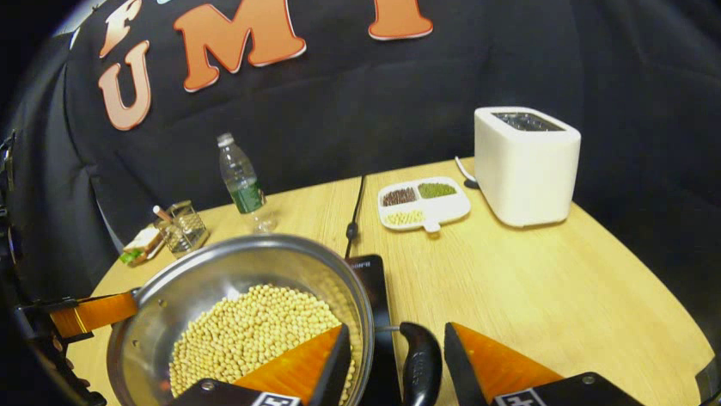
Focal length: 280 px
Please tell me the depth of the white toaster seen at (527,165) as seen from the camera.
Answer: 11.2 inches
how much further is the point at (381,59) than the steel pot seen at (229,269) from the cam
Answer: 11.4 inches
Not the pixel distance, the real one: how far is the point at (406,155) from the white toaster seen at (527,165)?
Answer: 16.8 inches
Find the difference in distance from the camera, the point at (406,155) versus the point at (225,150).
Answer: 9.6 inches
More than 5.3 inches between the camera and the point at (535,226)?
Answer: yes
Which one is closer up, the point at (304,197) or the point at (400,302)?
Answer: the point at (400,302)
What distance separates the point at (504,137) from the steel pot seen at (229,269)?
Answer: 14.5 inches
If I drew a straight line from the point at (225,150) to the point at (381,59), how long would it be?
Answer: 16.3 inches
